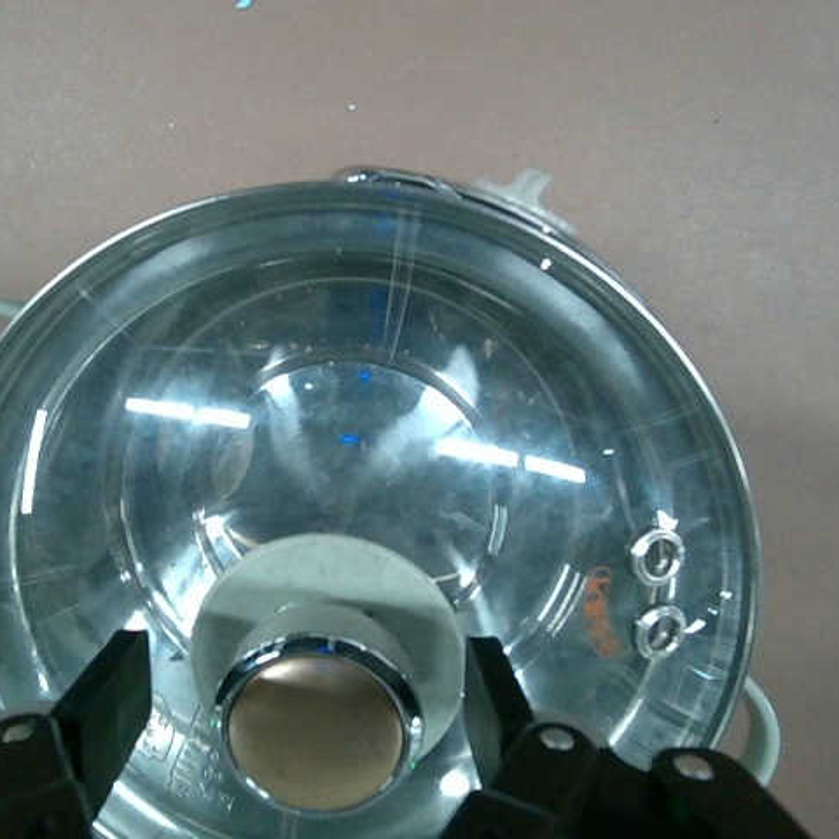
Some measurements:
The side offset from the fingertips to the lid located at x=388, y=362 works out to 2 centimetres right.
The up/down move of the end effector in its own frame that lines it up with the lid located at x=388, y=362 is 8 centimetres up.
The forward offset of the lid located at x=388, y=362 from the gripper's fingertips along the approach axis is 4 centimetres.
